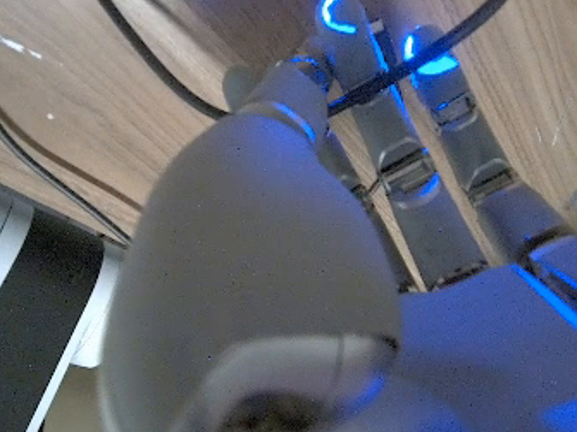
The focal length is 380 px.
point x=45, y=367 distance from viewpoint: 17.7 inches
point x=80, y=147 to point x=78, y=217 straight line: 1.7 inches
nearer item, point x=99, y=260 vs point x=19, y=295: point x=19, y=295
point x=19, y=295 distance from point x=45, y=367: 3.3 inches
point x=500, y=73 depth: 9.9 inches
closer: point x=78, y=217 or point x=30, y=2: point x=30, y=2
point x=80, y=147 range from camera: 7.9 inches
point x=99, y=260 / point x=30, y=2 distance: 15.8 inches
